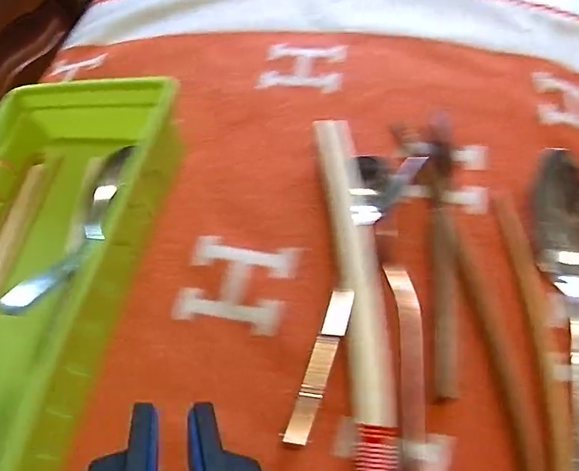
<question>Does the camera see point <253, 405> at a greater distance than point <142, 11>? True or false?</question>
<answer>False</answer>
<question>How far is point <239, 25> from where the picture was taken?</question>
<answer>31.2 centimetres</answer>
<question>Q: distance between point <40, 348> and point <468, 53>?</question>
<answer>30.7 centimetres</answer>
<question>Which has the larger distance to the camera, point <40, 348> or point <468, 53>?</question>
<answer>Point <468, 53></answer>
